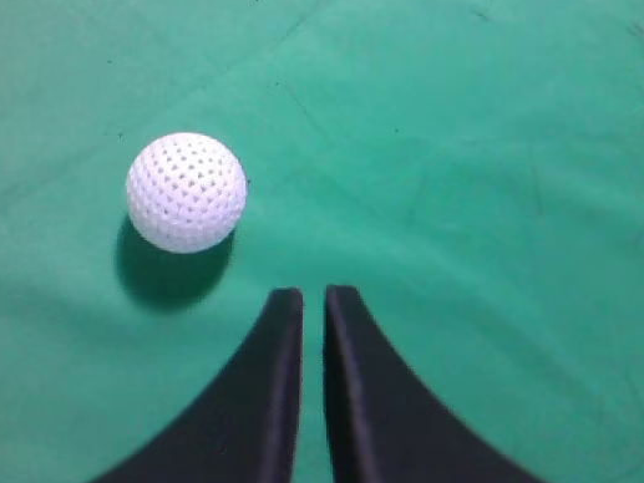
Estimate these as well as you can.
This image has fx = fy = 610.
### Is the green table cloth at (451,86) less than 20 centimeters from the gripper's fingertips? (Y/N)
Y

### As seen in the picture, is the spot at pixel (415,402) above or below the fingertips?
below

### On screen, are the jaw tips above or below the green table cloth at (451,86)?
below

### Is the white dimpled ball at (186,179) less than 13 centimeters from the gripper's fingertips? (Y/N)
Y

